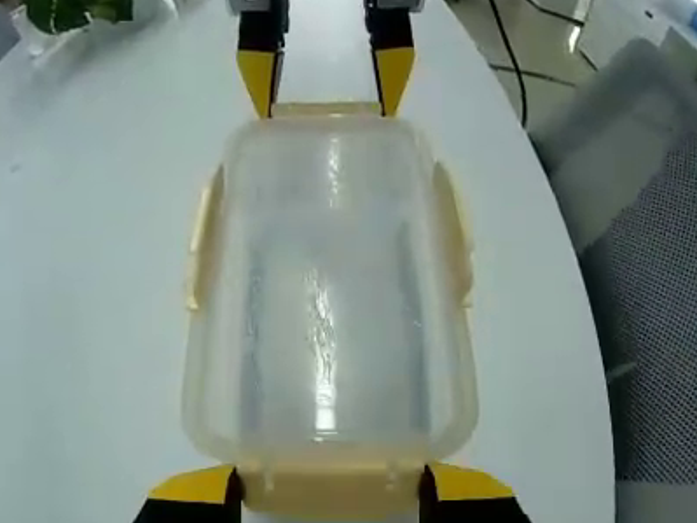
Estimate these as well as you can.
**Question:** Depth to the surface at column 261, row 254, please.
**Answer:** The camera is 18.9 centimetres from the surface at column 261, row 254.

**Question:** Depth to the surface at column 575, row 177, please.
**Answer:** The camera is 30.5 centimetres from the surface at column 575, row 177.

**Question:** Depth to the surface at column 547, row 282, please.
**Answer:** The camera is 25.1 centimetres from the surface at column 547, row 282.

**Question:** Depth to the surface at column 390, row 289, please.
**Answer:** The camera is 18.9 centimetres from the surface at column 390, row 289.

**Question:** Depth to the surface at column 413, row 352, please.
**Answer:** The camera is 17.8 centimetres from the surface at column 413, row 352.

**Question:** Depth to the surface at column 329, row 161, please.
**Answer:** The camera is 20.6 centimetres from the surface at column 329, row 161.

